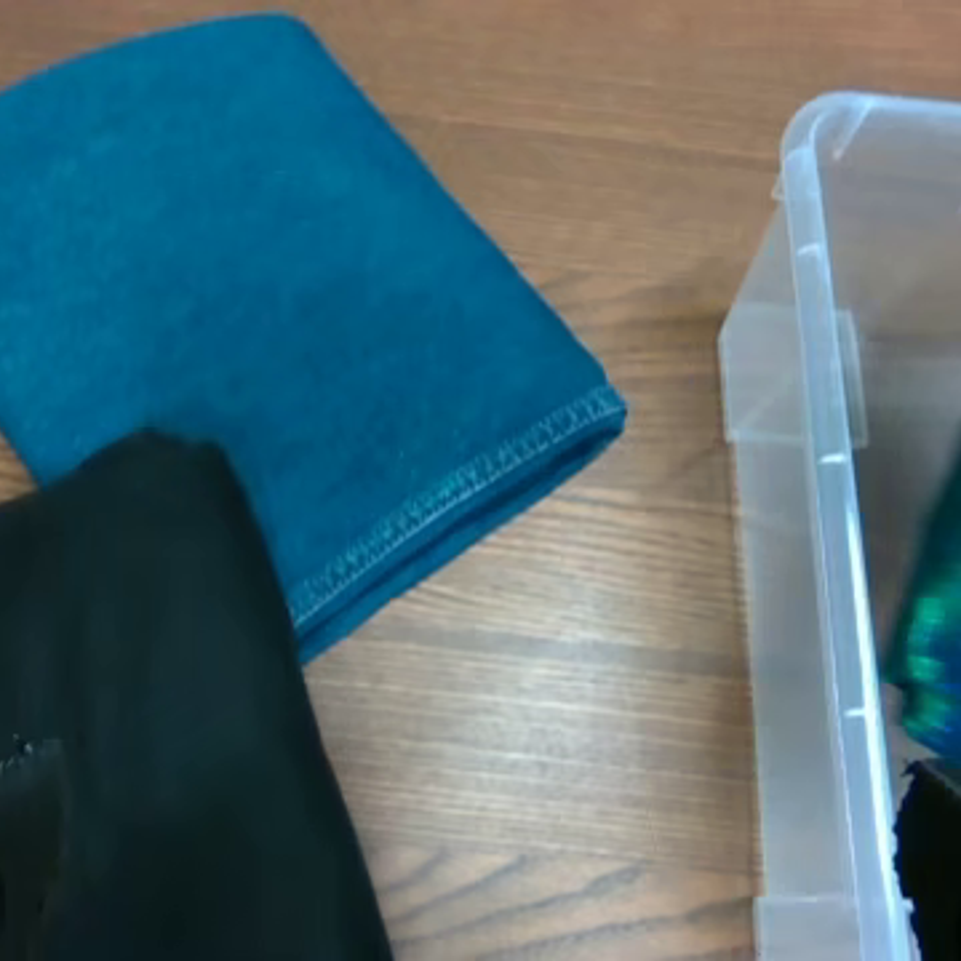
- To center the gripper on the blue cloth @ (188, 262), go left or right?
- Left.
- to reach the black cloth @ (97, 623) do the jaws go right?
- No.
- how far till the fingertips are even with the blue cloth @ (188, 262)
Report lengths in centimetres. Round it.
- 31 cm.
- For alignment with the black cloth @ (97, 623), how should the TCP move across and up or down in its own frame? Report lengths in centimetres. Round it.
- Left: 13 cm, down: 11 cm.
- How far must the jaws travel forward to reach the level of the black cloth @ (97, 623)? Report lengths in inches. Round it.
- 7 in.
